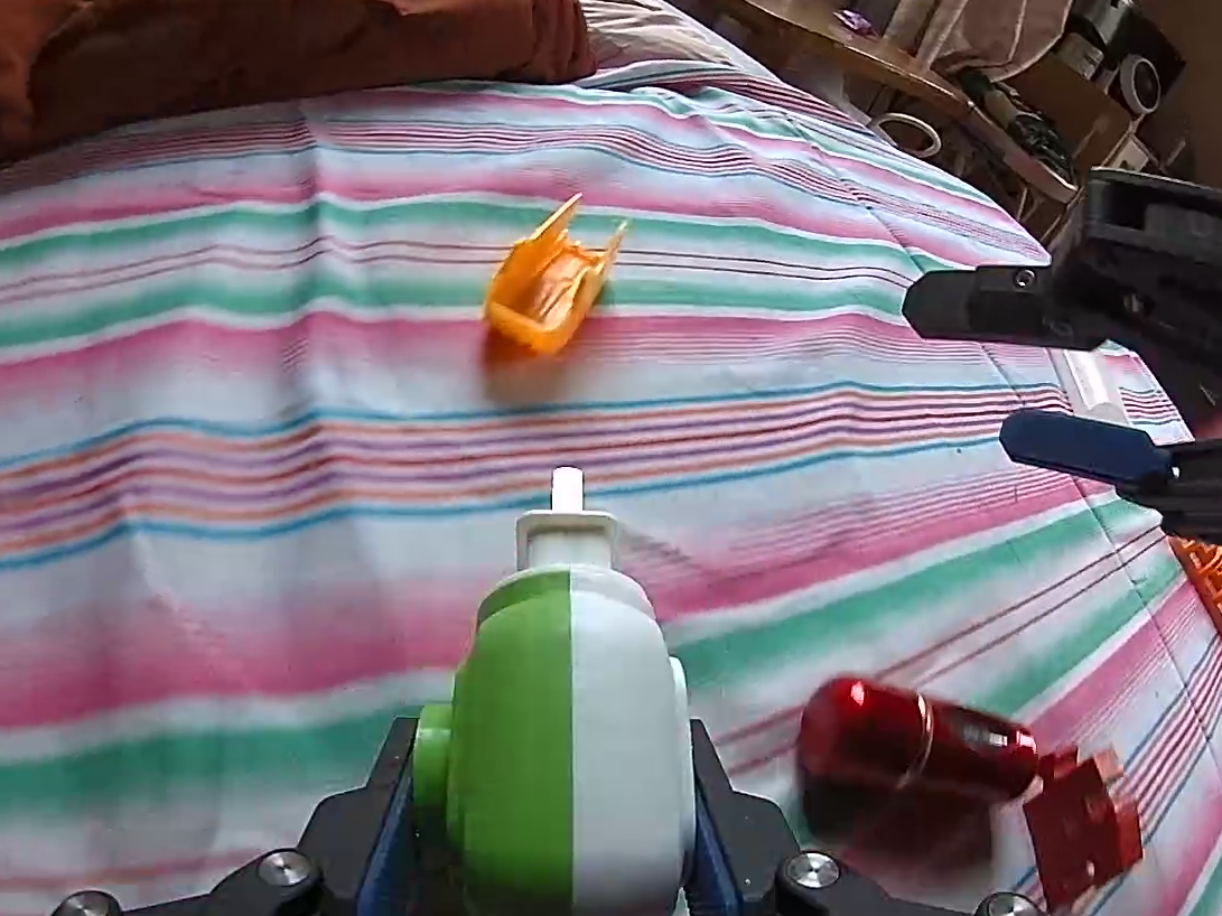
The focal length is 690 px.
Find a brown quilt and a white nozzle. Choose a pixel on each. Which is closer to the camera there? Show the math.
Brown quilt: pixel (215, 21), depth ≈ 20.0 cm
White nozzle: pixel (574, 760), depth ≈ 8.6 cm
Depths: 8.6 < 20.0
Answer: white nozzle
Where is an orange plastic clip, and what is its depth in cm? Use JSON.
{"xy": [551, 290], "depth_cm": 20.3}
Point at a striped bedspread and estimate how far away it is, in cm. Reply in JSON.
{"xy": [103, 503], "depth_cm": 13.7}
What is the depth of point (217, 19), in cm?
20.0
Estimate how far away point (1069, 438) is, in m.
0.17
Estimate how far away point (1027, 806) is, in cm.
16.0
